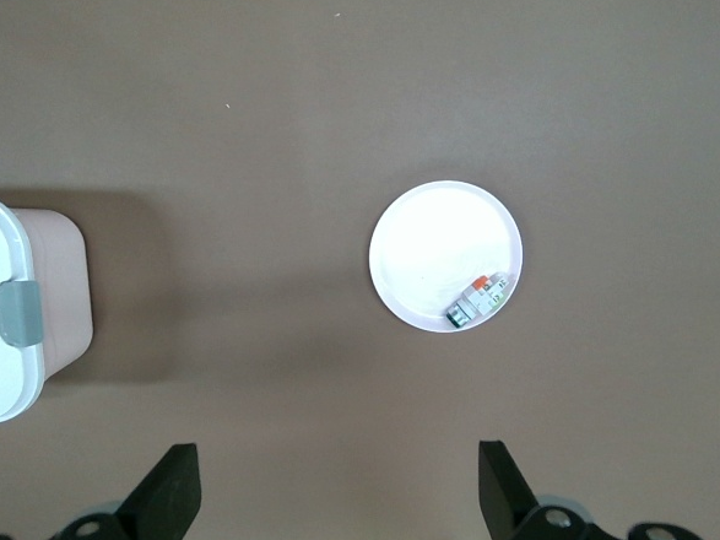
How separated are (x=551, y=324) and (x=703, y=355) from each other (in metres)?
0.199

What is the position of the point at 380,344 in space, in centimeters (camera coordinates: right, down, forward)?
(2.7, 9.5, 60.8)

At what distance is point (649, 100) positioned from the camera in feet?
1.785

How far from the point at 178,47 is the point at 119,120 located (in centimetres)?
11.5

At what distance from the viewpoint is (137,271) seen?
61.2 cm

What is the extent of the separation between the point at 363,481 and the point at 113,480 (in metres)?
0.350

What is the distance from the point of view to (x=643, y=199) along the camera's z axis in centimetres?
56.1

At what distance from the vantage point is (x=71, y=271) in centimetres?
56.6

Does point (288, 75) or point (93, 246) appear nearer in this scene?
point (288, 75)

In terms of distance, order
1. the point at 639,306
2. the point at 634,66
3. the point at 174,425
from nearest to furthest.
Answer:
the point at 634,66 → the point at 639,306 → the point at 174,425

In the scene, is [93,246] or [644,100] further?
[93,246]

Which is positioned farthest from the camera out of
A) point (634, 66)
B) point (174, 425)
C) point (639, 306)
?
point (174, 425)

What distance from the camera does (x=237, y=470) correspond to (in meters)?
0.647

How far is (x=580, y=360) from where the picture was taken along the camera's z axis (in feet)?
1.953

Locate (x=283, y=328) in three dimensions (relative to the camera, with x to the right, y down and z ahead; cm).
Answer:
(-9.7, 7.5, 61.3)

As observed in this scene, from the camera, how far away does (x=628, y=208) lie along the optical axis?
0.564 meters

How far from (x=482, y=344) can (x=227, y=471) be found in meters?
0.387

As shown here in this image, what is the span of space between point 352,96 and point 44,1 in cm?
37.9

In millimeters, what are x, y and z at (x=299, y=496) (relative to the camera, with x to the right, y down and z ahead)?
(-83, 312, 648)

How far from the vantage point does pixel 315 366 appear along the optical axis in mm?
618

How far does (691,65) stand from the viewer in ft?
1.758

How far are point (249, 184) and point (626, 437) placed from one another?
584mm

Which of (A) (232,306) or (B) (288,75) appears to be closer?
(B) (288,75)
